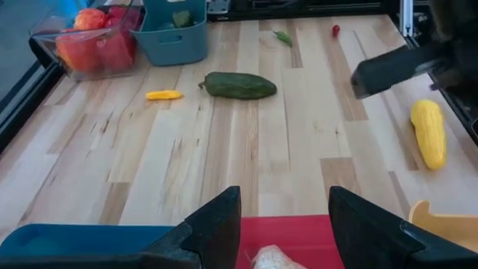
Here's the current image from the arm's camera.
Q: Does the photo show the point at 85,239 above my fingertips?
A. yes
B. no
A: B
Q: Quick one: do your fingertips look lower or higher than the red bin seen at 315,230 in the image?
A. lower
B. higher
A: B
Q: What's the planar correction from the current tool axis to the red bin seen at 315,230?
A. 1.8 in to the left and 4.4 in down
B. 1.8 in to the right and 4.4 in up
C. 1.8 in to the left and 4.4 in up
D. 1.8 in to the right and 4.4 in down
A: D
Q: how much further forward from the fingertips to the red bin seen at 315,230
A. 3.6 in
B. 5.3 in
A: B
